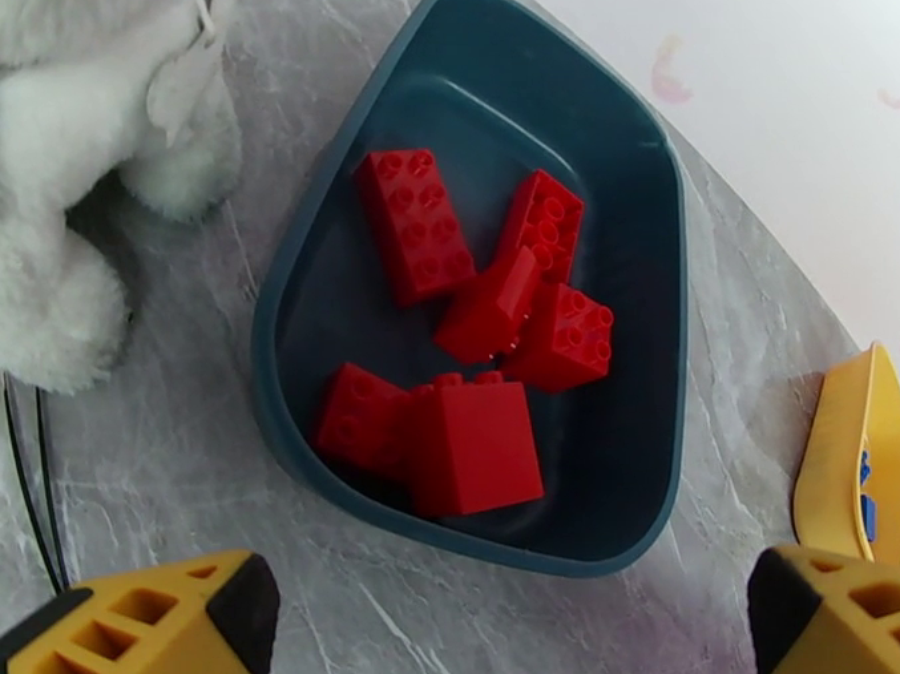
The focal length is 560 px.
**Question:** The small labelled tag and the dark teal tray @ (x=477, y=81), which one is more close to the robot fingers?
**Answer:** The small labelled tag

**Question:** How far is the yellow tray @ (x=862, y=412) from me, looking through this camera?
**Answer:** 380 millimetres

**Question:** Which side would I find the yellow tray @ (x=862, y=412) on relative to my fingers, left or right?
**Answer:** Right

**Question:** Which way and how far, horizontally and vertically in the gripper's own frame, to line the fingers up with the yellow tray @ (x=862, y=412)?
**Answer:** 279 millimetres to the right, then 163 millimetres down

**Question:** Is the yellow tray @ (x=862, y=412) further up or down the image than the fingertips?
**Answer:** Up

